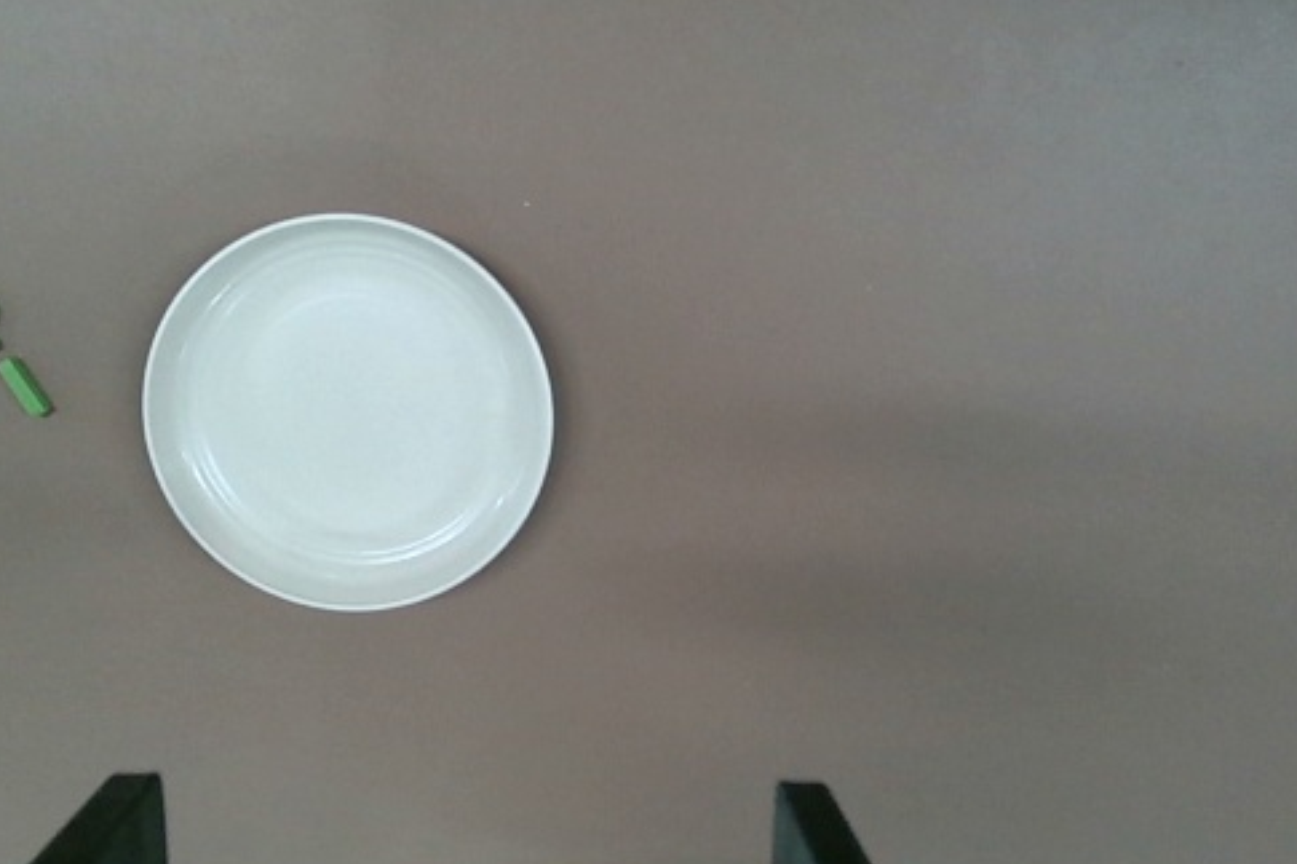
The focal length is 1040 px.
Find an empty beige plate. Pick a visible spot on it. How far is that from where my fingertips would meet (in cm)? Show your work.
Where the fingertips would meet: pixel (478, 803), depth: about 16.4 cm
Empty beige plate: pixel (348, 410), depth: about 52.4 cm
Ahead = object depth - fingertip depth = 52.4 - 16.4 = 36.0 cm
Right of the fingertips: about -8.9 cm
Down from the fingertips: about -6.8 cm
Straight-line distance = sqrt(ahead^2 + right^2 + down^2) = sqrt(36.0^2 + (-8.9)^2 + (-6.8)^2) = 37.7 cm
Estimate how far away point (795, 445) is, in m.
0.532
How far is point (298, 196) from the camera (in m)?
0.501
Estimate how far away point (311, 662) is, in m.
0.562
